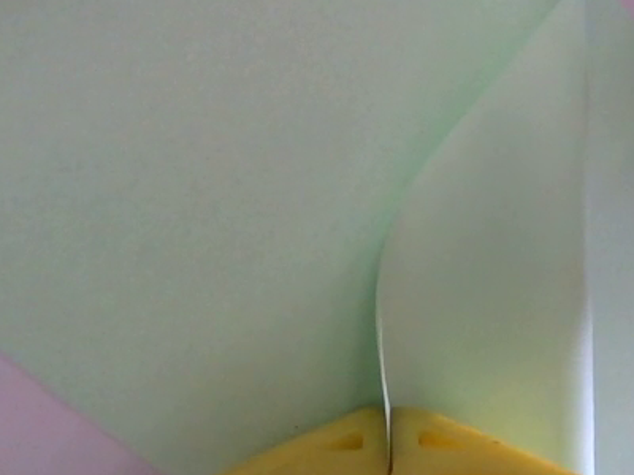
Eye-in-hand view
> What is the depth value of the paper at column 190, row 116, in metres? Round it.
0.08 metres
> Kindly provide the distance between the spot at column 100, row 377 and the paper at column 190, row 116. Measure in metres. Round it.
0.04 metres
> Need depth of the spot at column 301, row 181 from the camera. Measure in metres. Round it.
0.09 metres
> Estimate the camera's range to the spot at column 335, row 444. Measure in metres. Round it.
0.08 metres
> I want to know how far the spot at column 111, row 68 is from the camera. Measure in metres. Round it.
0.08 metres
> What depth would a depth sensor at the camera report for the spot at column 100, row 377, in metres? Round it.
0.09 metres
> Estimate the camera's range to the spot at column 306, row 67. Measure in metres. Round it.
0.09 metres
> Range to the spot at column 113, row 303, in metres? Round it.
0.09 metres
